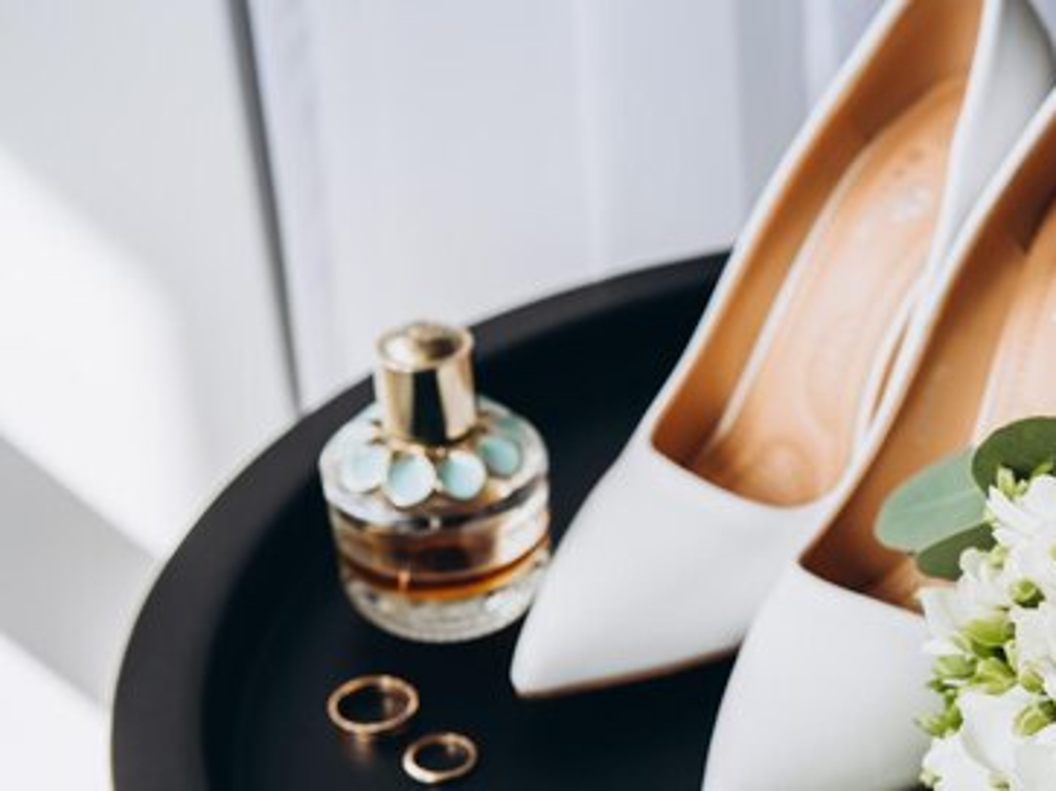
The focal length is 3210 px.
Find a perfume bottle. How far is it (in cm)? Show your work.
Pixel: (437, 495)
Edges: (417, 324), (452, 641)
Span in pixels = √((452 − 417)² + (641 − 324)²) = 319 px
Actual span ≈ 7.4 cm
Distance = focal length × actual span ÷ span in pixels = 3210 × 7.4 ÷ 319 = 74.5 cm
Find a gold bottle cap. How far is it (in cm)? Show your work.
Pixel: (426, 382)
Edges: (420, 321), (432, 443)
Span in pixels = √((432 − 420)² + (443 − 321)²) = 123 px
Actual span ≈ 2.8 cm
Distance = focal length × actual span ÷ span in pixels = 3210 × 2.8 ÷ 123 = 73.1 cm
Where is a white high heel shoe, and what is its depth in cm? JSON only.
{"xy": [958, 382], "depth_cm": 79.1}
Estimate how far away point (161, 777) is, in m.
0.697
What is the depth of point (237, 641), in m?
0.749
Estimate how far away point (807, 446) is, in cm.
81.3
